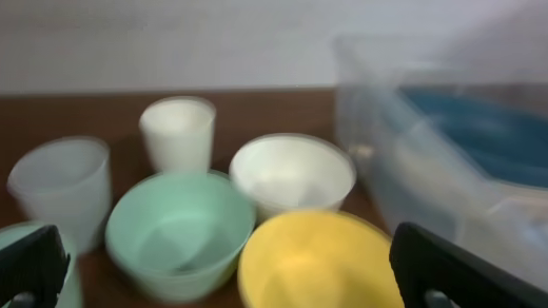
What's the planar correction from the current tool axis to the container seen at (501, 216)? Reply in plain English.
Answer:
It's 5.3 inches to the right and 1.7 inches down.
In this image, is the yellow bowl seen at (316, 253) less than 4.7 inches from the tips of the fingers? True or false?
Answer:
false
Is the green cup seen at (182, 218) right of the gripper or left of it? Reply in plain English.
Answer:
My answer: left.
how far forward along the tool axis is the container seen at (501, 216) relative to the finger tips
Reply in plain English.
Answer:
Approximately 2.4 inches.
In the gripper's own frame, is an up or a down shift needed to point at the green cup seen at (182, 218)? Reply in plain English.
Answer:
Go down.
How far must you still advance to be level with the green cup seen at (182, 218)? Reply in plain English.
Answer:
About 7.5 inches, forward only.
